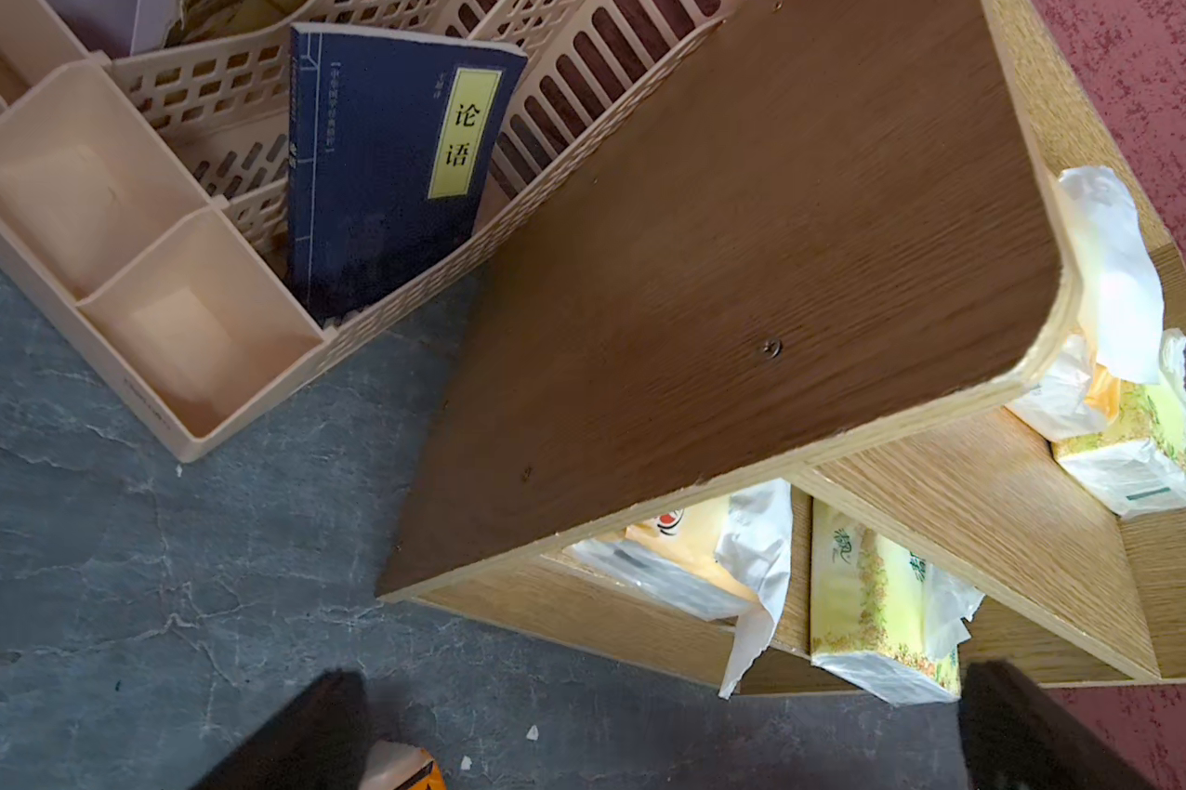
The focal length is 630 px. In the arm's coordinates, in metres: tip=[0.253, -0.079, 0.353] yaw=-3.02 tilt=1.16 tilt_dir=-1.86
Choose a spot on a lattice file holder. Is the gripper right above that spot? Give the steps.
Lattice file holder: pixel (112, 174)
Spot straight below the gripper: (207, 726)
Error right in the picture: about -0.128 m
Error up in the picture: about 0.244 m
Picture right, in the arm's axes = (cos(yaw), sin(yaw)) = (cos(-3.02), sin(-3.02)) = (-0.993, -0.121)
Picture up, in the arm's axes = (-sin(yaw), cos(yaw)) = (0.121, -0.993)
Move = error right * picture right + error up * picture up = -0.128 * (-0.993, -0.121) + 0.244 * (0.121, -0.993) = (0.157, -0.227) m
New position = tip + move = (0.253, -0.079) + (0.157, -0.227) = (0.410, -0.306) m
Length of the move = sqrt(0.157^2 + (-0.227)^2) = 0.276 m
Lined up (within 0.02 m)? 0.276 >= 0.02, so no
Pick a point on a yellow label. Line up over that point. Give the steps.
Yellow label: pixel (478, 81)
Spot straight below the gripper: (207, 726)
Error right in the picture: about 0.014 m
Error up in the picture: about 0.318 m
Picture right, in the arm's axes = (cos(yaw), sin(yaw)) = (cos(-3.02), sin(-3.02)) = (-0.993, -0.121)
Picture up, in the arm's axes = (-sin(yaw), cos(yaw)) = (0.121, -0.993)
Move = error right * picture right + error up * picture up = 0.014 * (-0.993, -0.121) + 0.318 * (0.121, -0.993) = (0.025, -0.317) m
New position = tip + move = (0.253, -0.079) + (0.025, -0.317) = (0.278, -0.396) m
Length of the move = sqrt(0.025^2 + (-0.317)^2) = 0.318 m
Lined up already (within 0.02 m)? 0.318 >= 0.02, so no
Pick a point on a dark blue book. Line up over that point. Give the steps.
Dark blue book: pixel (397, 100)
Spot straight below the gripper: (207, 726)
Error right in the picture: about -0.022 m (measured parallel to the ground, though from here the point appears right of the landing spot)
Error up in the picture: about 0.287 m
Picture right, in the arm's axes = (cos(yaw), sin(yaw)) = (cos(-3.02), sin(-3.02)) = (-0.993, -0.121)
Picture up, in the arm's axes = (-sin(yaw), cos(yaw)) = (0.121, -0.993)
Move = error right * picture right + error up * picture up = -0.022 * (-0.993, -0.121) + 0.287 * (0.121, -0.993) = (0.057, -0.282) m
New position = tip + move = (0.253, -0.079) + (0.057, -0.282) = (0.310, -0.361) m
Length of the move = sqrt(0.057^2 + (-0.282)^2) = 0.288 m
Lined up already (within 0.02 m)? 0.288 >= 0.02, so no
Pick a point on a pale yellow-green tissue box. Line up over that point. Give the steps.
Pale yellow-green tissue box: pixel (1134, 465)
Spot straight below the gripper: (207, 726)
Error right in the picture: about 0.314 m
Error up in the picture: about 0.107 m
Picture right, in the arm's axes = (cos(yaw), sin(yaw)) = (cos(-3.02), sin(-3.02)) = (-0.993, -0.121)
Picture up, in the arm's axes = (-sin(yaw), cos(yaw)) = (0.121, -0.993)
Move = error right * picture right + error up * picture up = 0.314 * (-0.993, -0.121) + 0.107 * (0.121, -0.993) = (-0.299, -0.144) m
New position = tip + move = (0.253, -0.079) + (-0.299, -0.144) = (-0.046, -0.223) m
Length of the move = sqrt((-0.299)^2 + (-0.144)^2) = 0.332 m
Lined up already (within 0.02 m)? 0.332 >= 0.02, so no
